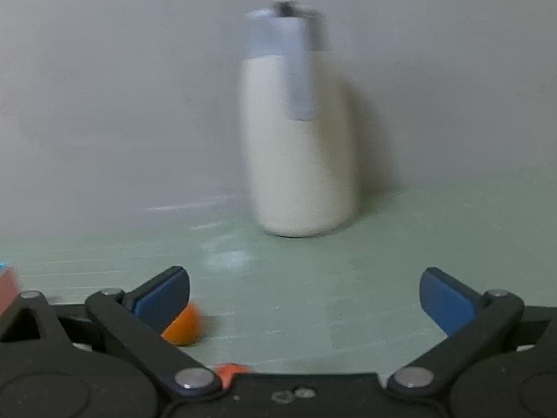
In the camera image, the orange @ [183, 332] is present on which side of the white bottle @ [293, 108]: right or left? Left.
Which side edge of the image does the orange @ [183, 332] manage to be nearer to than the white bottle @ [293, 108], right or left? Left.
